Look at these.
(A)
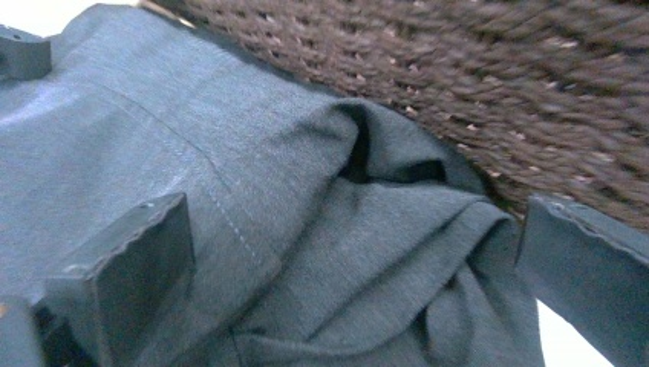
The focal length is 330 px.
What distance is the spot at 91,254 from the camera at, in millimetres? 60 millimeters
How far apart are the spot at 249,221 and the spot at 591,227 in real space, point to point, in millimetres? 98 millimeters
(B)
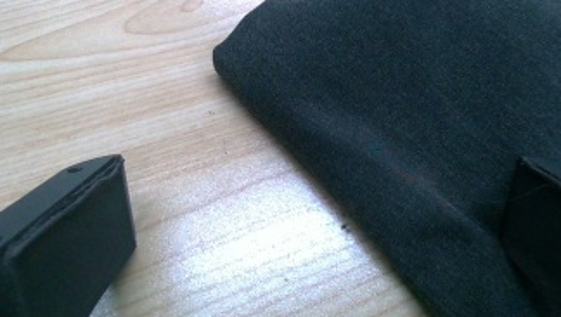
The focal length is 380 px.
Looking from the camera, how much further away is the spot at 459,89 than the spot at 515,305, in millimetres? 23 millimeters
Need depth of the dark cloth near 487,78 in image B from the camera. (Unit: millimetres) 100 millimeters
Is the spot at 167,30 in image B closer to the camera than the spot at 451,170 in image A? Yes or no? Yes
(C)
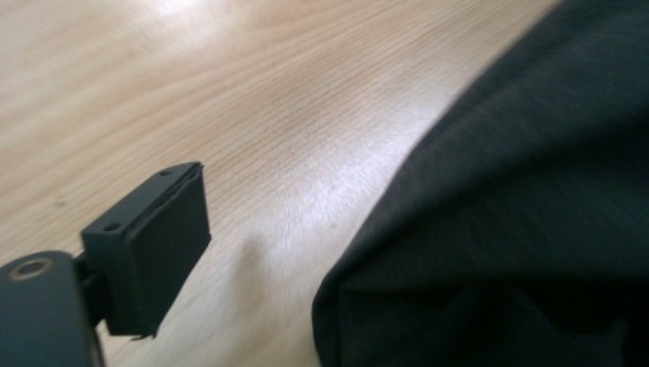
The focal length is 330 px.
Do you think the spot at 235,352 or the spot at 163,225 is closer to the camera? The spot at 163,225
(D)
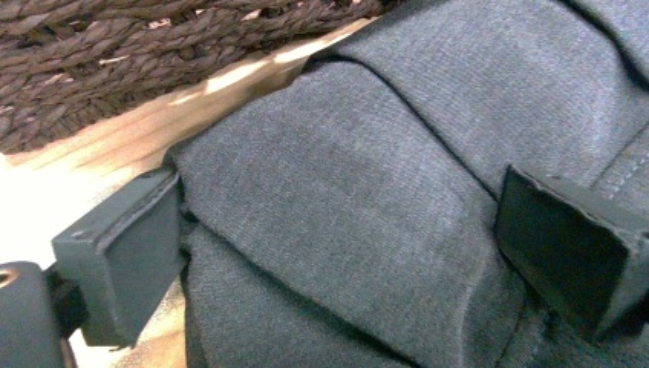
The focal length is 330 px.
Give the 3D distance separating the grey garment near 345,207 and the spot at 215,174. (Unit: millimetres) 37 millimeters
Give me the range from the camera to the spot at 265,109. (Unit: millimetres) 95 millimeters
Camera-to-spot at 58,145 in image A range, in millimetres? 167 millimeters
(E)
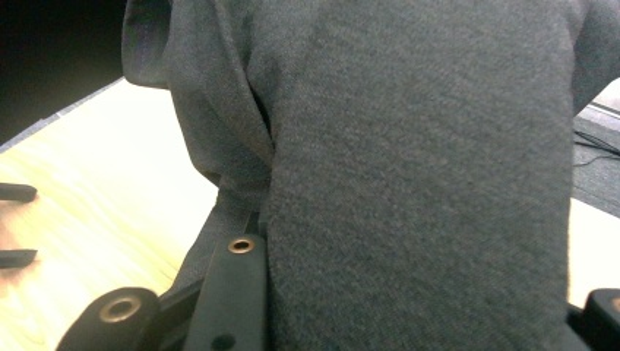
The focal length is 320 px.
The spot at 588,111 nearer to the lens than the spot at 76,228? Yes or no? No
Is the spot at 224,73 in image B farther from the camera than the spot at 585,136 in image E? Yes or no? No
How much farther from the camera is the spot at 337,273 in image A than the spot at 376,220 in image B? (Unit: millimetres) 28 millimeters
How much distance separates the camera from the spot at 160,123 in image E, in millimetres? 503 millimeters
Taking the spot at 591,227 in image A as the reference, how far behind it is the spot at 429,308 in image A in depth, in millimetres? 51 millimeters
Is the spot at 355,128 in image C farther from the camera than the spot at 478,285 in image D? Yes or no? Yes
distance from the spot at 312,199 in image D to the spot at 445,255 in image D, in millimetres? 40 millimeters
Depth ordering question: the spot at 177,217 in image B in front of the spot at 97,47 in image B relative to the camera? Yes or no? Yes
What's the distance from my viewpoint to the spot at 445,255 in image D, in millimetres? 92 millimeters
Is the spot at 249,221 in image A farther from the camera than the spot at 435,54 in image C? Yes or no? No
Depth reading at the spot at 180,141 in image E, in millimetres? 481 millimeters
